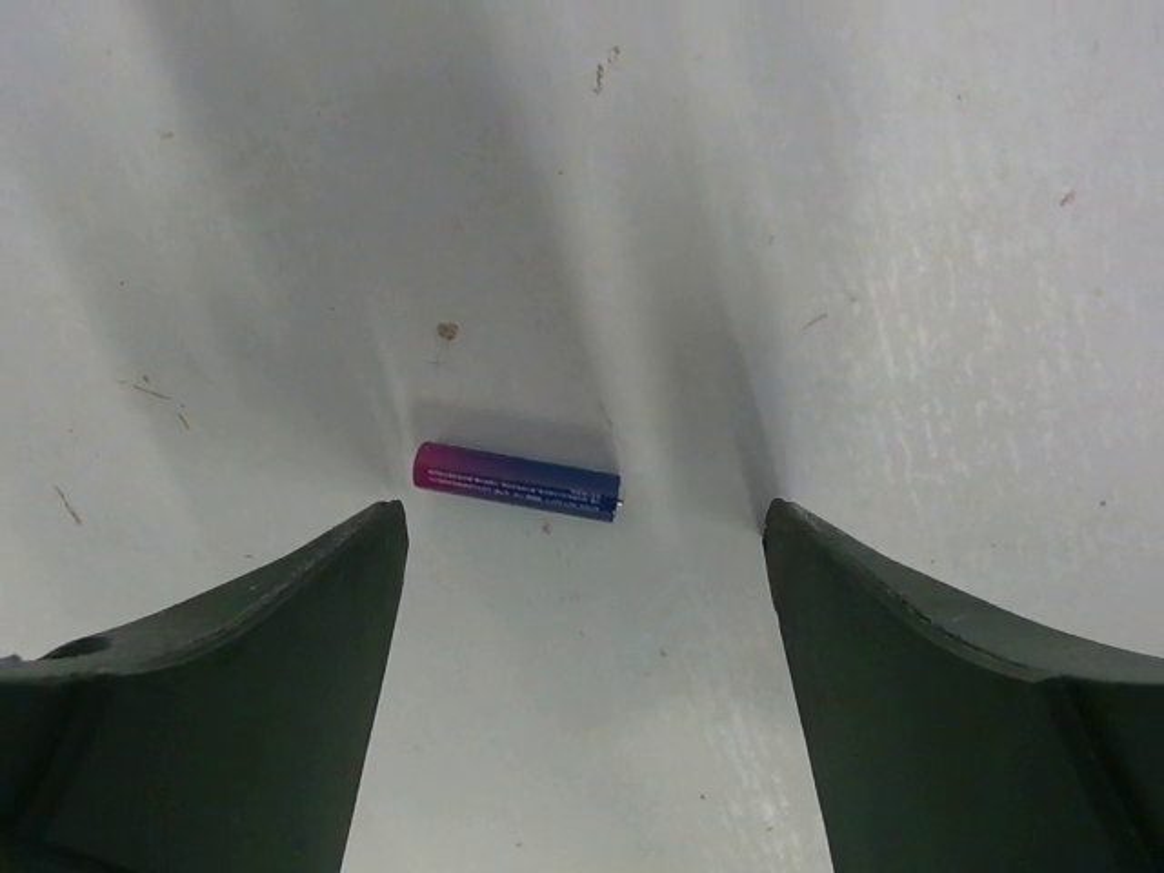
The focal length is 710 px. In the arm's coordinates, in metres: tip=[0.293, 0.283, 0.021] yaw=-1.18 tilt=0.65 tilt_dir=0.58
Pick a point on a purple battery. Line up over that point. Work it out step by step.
Purple battery: at (564, 490)
Spot straight below the gripper: (584, 521)
Offset right in the image ~ -0.005 m
Offset up in the image ~ 0.007 m
Image right, in the arm's axes = (cos(yaw), sin(yaw)) = (cos(-1.18), sin(-1.18)) = (0.381, -0.925)
Image up, in the arm's axes = (-sin(yaw), cos(yaw)) = (0.925, 0.381)
Move = offset right * image right + offset up * image up = -0.005 * (0.381, -0.925) + 0.007 * (0.925, 0.381) = (0.005, 0.007) m
Goal = tip + move = (0.293, 0.283) + (0.005, 0.007) = (0.298, 0.290) m
Length of the move = sqrt(0.005**2 + 0.007**2) = 0.009 m
Already lined up (within 0.02 m)? 0.009 < 0.02, so yes
